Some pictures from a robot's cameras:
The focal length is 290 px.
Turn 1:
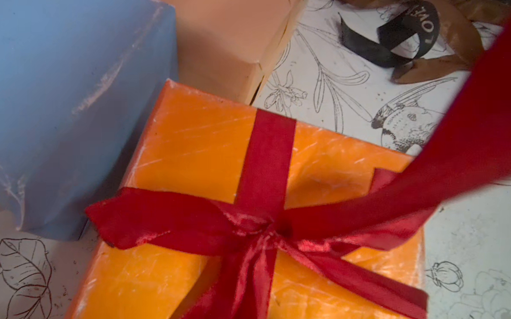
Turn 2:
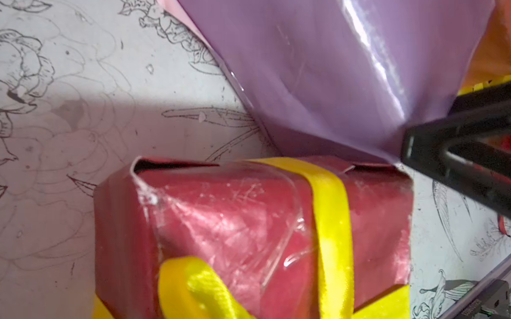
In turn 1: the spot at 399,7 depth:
35.2 cm.
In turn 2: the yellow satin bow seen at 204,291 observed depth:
6.7 cm.
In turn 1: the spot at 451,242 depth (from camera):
23.7 cm.
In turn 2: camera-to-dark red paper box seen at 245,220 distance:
8.4 cm.
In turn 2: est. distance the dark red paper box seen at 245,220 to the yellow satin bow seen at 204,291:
2.4 cm.
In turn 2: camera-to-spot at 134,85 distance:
14.0 cm.
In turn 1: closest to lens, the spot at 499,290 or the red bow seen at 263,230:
The red bow seen at 263,230.
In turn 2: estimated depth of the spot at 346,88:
13.7 cm.
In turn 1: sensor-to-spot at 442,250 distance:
23.2 cm.
